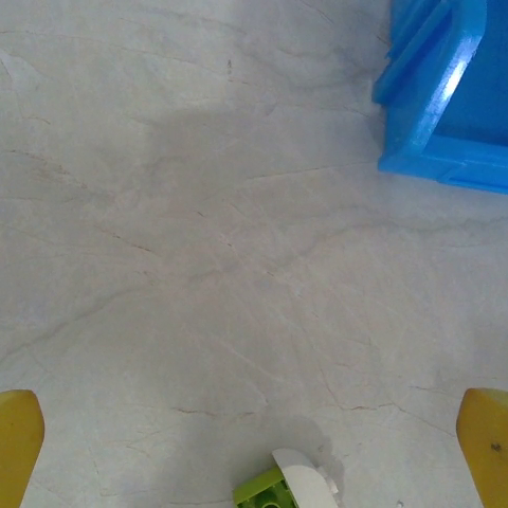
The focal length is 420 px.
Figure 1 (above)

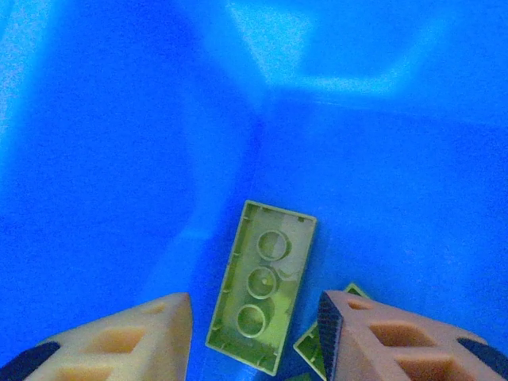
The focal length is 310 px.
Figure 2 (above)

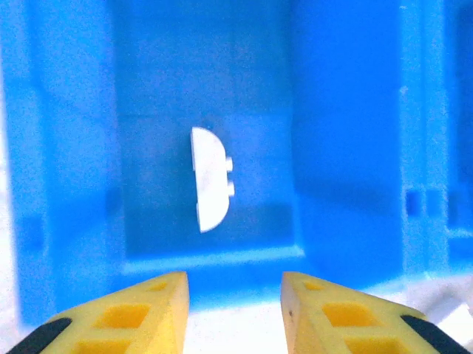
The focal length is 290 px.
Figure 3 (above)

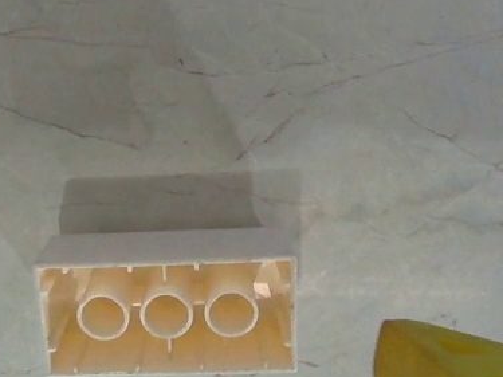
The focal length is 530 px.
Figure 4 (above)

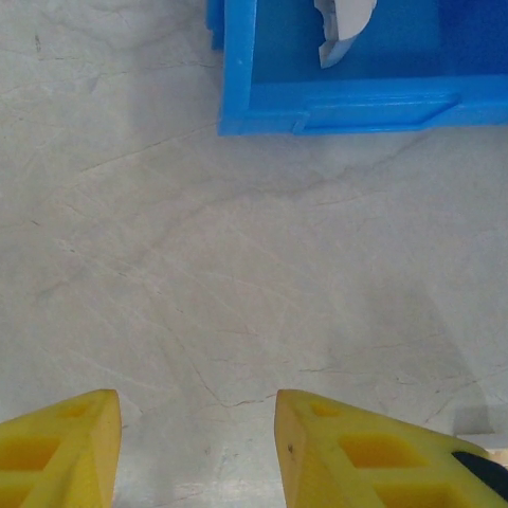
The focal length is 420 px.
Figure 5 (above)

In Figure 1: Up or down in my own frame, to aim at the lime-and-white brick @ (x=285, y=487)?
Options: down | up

down

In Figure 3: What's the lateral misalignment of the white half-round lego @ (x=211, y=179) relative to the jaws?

0.5 inches left

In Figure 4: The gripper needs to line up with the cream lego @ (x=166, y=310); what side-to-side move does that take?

0.1 inches left

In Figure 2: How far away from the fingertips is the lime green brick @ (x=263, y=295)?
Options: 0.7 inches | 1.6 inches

1.6 inches

